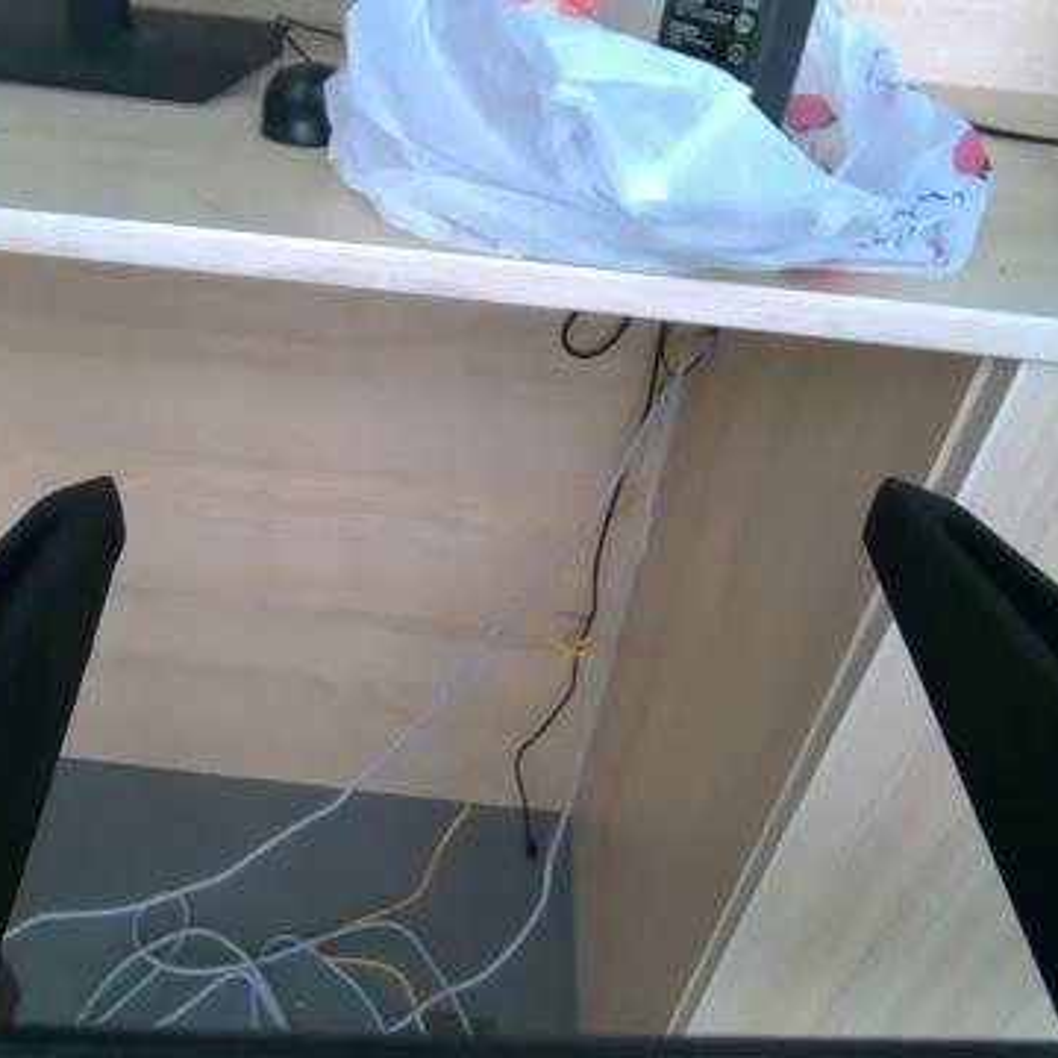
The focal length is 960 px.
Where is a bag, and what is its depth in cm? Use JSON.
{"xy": [539, 136], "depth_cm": 30.0}
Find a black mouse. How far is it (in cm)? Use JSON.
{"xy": [292, 101], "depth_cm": 49.5}
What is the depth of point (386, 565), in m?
1.063
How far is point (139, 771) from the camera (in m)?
1.269
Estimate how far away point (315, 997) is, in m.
1.089
